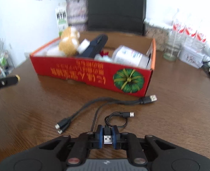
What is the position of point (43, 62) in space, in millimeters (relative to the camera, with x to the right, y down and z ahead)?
(-160, -66, 261)

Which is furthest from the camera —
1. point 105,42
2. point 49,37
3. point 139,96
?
point 49,37

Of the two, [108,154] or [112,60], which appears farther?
[112,60]

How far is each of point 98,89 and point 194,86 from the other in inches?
10.94

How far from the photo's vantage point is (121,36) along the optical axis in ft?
1.226

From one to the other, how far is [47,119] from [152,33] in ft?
1.533

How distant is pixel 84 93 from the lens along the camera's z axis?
0.784ft

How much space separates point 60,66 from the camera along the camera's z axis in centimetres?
24.9

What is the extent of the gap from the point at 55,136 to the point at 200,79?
1.480 ft

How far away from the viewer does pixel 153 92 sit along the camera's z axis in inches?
9.40

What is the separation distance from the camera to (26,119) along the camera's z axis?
0.616 ft

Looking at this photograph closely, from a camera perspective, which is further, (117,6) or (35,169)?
(117,6)

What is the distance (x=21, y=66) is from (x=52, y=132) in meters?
0.389

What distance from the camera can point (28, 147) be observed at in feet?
0.462

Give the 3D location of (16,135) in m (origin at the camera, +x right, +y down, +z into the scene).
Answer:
(-0.180, 0.092, 0.156)

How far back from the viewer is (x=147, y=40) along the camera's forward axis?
0.346 meters

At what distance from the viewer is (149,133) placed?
163 millimetres

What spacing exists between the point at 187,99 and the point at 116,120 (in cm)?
18.5

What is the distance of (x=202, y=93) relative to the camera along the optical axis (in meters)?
0.233

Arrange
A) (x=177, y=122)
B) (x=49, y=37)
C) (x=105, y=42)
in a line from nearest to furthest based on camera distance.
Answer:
(x=177, y=122), (x=105, y=42), (x=49, y=37)

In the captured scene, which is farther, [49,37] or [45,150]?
[49,37]

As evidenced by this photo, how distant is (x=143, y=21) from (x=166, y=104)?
0.353 m

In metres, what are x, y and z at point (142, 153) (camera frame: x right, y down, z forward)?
(0.023, 0.042, 0.058)
